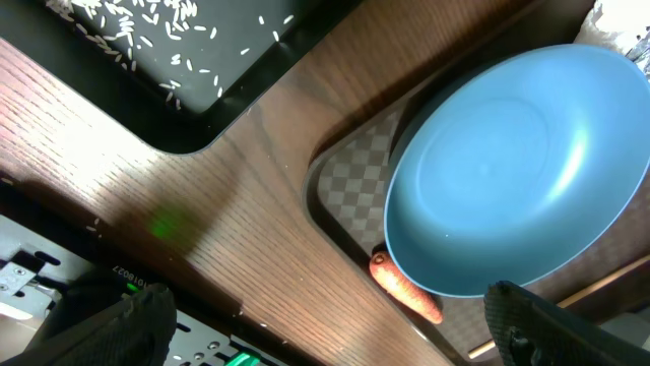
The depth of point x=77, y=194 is 22.3 cm.
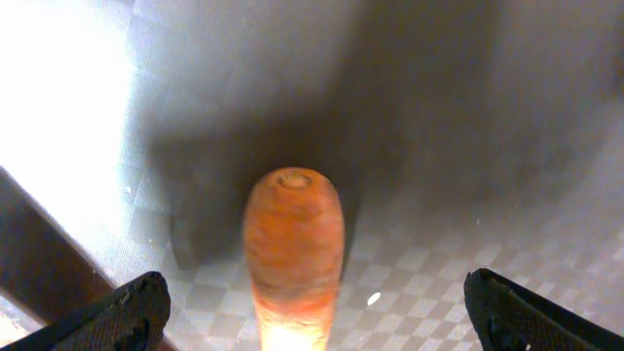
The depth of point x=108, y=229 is 9.3 cm.
